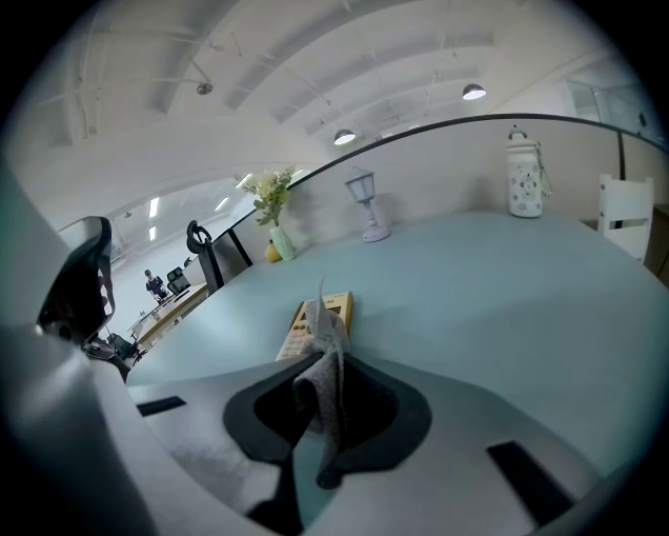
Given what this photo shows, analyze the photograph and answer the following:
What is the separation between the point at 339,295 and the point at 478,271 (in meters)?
0.186

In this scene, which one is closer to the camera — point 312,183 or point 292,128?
point 312,183

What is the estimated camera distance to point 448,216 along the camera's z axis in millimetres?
360

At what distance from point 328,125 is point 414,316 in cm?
592.2

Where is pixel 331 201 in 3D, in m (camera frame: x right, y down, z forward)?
(-0.009, -0.223, 0.514)

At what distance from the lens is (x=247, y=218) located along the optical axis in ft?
2.315

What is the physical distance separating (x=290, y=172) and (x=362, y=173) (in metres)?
0.247

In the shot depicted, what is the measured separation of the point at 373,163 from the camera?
40.4cm

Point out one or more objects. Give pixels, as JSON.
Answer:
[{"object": "cloth", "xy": [325, 351]}]

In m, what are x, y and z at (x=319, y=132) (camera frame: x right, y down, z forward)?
(-0.480, -4.309, 4.173)

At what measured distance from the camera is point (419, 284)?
7.55 inches

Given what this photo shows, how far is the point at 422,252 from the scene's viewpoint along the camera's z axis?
0.259 m

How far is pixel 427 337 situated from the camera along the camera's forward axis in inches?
4.93

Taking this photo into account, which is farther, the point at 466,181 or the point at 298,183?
the point at 298,183

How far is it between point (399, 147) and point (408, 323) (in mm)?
447

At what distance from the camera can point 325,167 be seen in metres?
0.464

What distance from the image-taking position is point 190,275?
149.1 centimetres

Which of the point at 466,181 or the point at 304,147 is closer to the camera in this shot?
the point at 466,181
